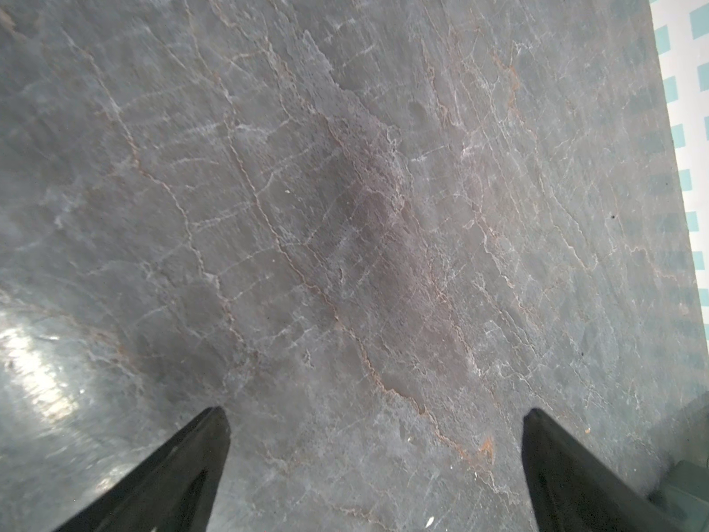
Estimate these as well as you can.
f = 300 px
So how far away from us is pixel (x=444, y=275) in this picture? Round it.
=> 7in, roughly.
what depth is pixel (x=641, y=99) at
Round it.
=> Roughly 13in.
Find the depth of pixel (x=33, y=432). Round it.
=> Maybe 4in.
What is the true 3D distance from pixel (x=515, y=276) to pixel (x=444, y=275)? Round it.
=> Just about 3in.
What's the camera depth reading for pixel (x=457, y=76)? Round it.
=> 8in.
